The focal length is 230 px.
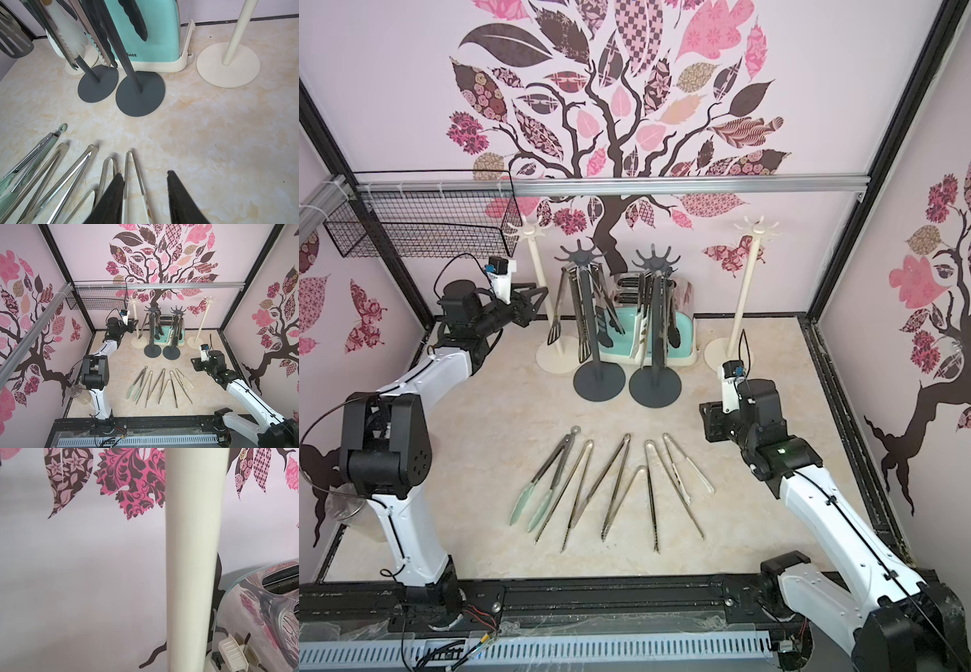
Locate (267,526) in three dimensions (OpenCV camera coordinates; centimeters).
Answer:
(22.0, -6.0, 38.3)

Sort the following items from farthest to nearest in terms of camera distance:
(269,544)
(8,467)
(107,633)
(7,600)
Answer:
1. (269,544)
2. (107,633)
3. (7,600)
4. (8,467)

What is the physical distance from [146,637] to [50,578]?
16.5cm

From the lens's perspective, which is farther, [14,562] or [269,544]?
[269,544]

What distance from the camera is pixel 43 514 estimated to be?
255 mm

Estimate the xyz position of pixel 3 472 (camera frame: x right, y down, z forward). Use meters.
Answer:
(-0.111, -0.067, 0.233)

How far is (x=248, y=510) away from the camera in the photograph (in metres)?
0.35

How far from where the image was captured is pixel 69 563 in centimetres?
28.3

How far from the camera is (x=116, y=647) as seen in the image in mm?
357

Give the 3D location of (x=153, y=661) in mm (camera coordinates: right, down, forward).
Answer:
(9, 163, 396)

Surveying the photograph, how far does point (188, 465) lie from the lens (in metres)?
0.06

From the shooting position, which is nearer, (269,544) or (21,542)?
(21,542)

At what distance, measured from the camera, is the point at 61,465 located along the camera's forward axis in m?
0.24

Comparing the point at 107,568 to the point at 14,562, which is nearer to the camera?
the point at 14,562

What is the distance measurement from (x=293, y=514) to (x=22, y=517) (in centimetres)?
42.4

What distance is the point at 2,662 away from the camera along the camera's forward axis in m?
0.30

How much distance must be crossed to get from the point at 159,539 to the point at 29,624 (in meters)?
0.17

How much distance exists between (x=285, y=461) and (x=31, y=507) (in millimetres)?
351

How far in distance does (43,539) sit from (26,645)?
0.396ft

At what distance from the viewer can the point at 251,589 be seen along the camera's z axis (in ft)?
0.90

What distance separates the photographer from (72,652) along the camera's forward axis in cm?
33.2

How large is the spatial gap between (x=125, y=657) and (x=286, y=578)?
0.899ft

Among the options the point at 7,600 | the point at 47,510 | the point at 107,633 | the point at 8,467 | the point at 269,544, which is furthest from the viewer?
the point at 269,544
